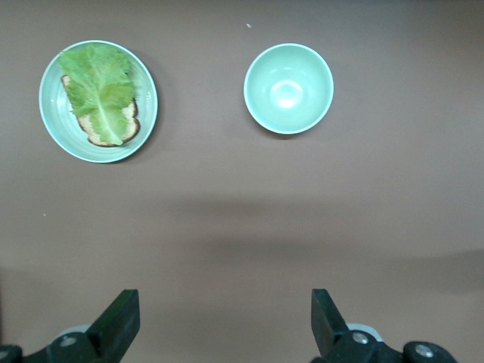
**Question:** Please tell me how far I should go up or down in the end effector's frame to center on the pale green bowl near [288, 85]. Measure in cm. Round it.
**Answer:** 20 cm up

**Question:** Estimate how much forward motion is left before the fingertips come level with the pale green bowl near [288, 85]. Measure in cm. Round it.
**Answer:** ~34 cm

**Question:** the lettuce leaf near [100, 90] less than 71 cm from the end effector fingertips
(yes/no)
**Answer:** yes

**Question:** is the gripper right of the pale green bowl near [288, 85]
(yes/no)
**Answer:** no

